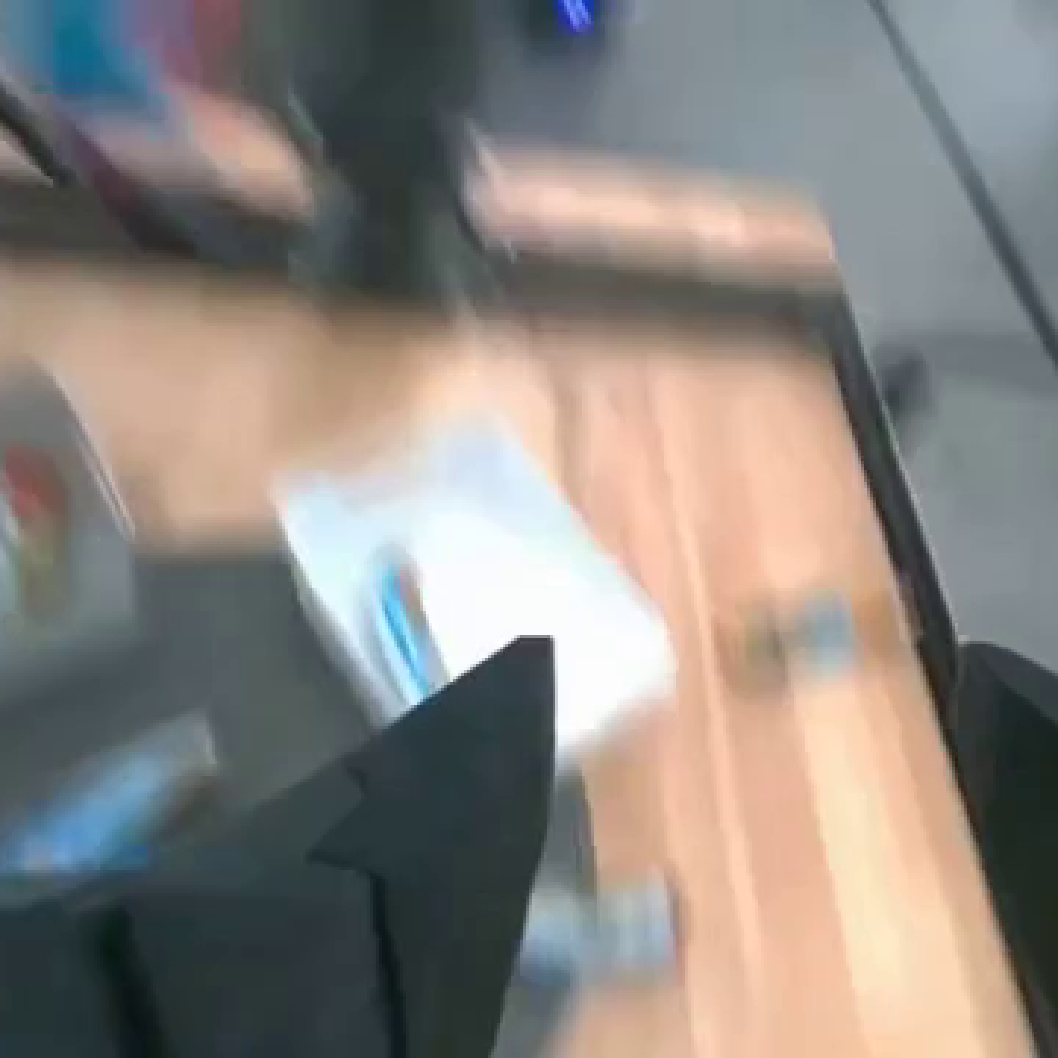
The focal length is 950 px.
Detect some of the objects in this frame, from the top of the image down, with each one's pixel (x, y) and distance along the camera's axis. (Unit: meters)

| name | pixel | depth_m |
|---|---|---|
| small blue object | [824, 633] | 0.625 |
| light blue plastic object | [418, 668] | 0.513 |

